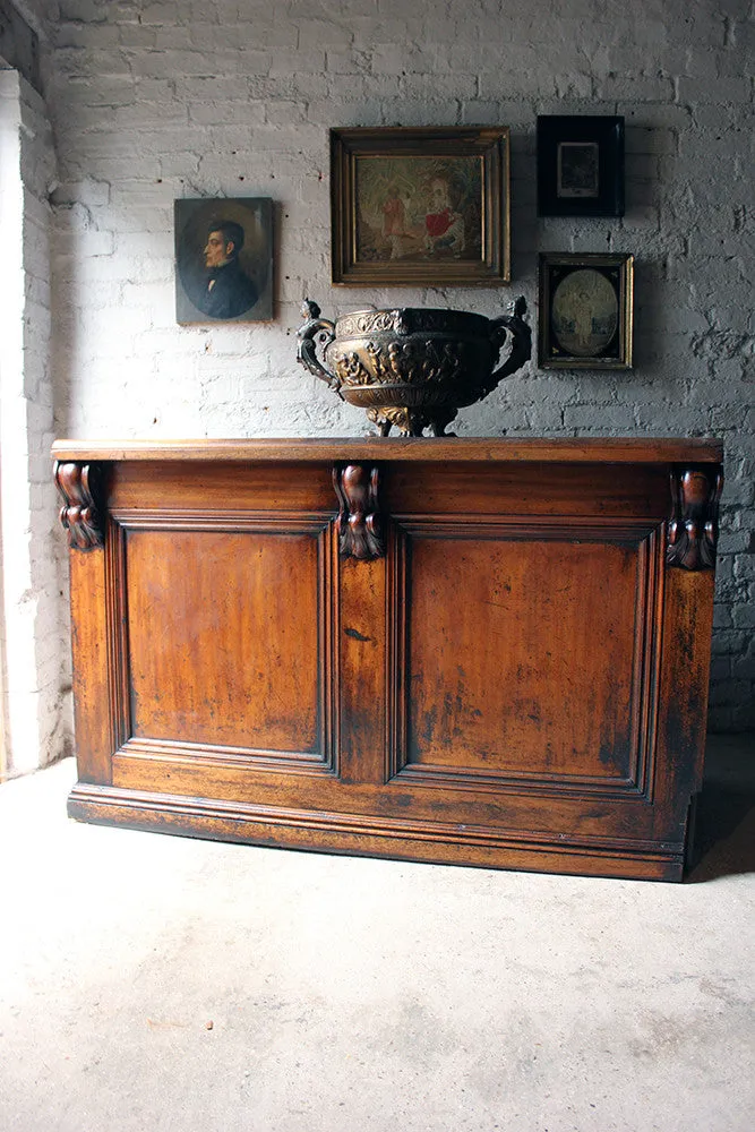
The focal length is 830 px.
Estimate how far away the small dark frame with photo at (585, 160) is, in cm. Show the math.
Endpoints: (579, 115), (579, 217)
Physical span ≈ 35.4 cm
Span in the image = 217 - 115 = 102 px
Depth = focal length · physical span / span in the image = 830 · 35.4 / 102 = 288.1 cm
